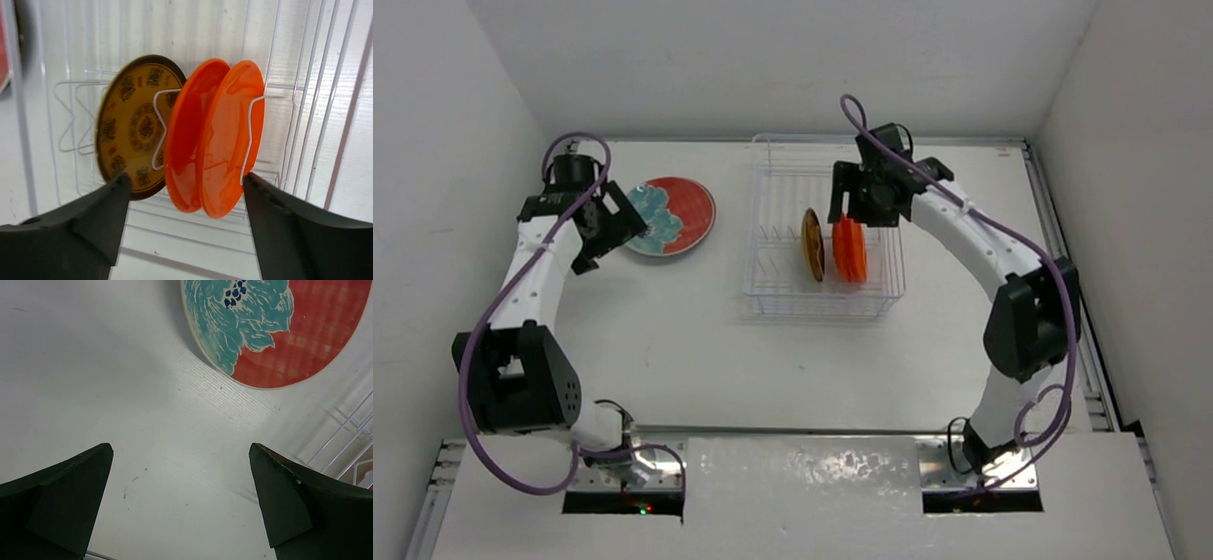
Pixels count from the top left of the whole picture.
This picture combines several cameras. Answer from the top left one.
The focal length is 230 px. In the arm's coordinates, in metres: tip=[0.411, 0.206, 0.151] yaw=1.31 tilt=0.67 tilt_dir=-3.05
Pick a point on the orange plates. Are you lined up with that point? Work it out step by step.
Orange plates: pixel (218, 140)
Going straight down, the gripper lands at: (194, 166)
Offset right in the image ≈ 0.015 m
Offset up in the image ≈ 0.015 m
Image right, in the arm's axes = (cos(yaw), sin(yaw)) = (cos(1.31), sin(1.31)) = (0.258, 0.966)
Image up, in the arm's axes = (-sin(yaw), cos(yaw)) = (-0.966, 0.258)
Move = offset right × image right + offset up × image up = 0.015 × (0.258, 0.966) + 0.015 × (-0.966, 0.258) = (-0.011, 0.018) m
New position = tip + move = (0.411, 0.206) + (-0.011, 0.018) = (0.400, 0.224) m
Distance to move = √((-0.011)² + 0.018²) = 0.021 m
Lined up (within 0.02 m)? 0.021 ≥ 0.02, so no
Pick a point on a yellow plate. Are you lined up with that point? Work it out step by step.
Yellow plate: pixel (131, 127)
Going straight down, the gripper lands at: (194, 166)
Offset right in the image ≈ -0.075 m
Offset up in the image ≈ 0.019 m
Image right, in the arm's axes = (cos(yaw), sin(yaw)) = (cos(1.31), sin(1.31)) = (0.258, 0.966)
Image up, in the arm's axes = (-sin(yaw), cos(yaw)) = (-0.966, 0.258)
Move = offset right × image right + offset up × image up = -0.075 × (0.258, 0.966) + 0.019 × (-0.966, 0.258) = (-0.038, -0.068) m
New position = tip + move = (0.411, 0.206) + (-0.038, -0.068) = (0.373, 0.138) m
Distance to move = √((-0.038)² + (-0.068)²) = 0.078 m
Lined up (within 0.02 m)? 0.078 ≥ 0.02, so no
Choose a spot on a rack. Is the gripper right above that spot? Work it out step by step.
Rack: pixel (303, 88)
Going straight down, the gripper lands at: (194, 166)
Offset right in the image ≈ 0.098 m
Offset up in the image ≈ 0.056 m
Image right, in the arm's axes = (cos(yaw), sin(yaw)) = (cos(1.31), sin(1.31)) = (0.258, 0.966)
Image up, in the arm's axes = (-sin(yaw), cos(yaw)) = (-0.966, 0.258)
Move = offset right × image right + offset up × image up = 0.098 × (0.258, 0.966) + 0.056 × (-0.966, 0.258) = (-0.029, 0.109) m
New position = tip + move = (0.411, 0.206) + (-0.029, 0.109) = (0.382, 0.315) m
Distance to move = √((-0.029)² + 0.109²) = 0.113 m
Lined up (within 0.02 m)? 0.113 ≥ 0.02, so no
